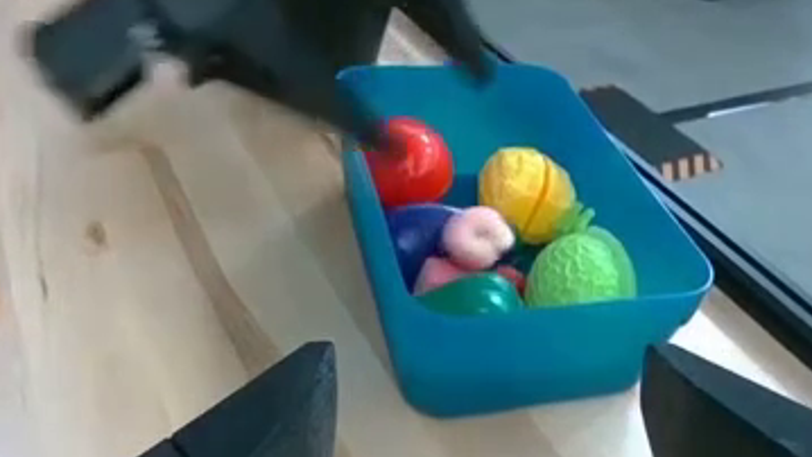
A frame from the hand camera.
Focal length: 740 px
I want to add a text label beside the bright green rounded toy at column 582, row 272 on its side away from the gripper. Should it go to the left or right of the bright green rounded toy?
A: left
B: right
B: right

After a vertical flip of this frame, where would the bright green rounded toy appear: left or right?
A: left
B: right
B: right

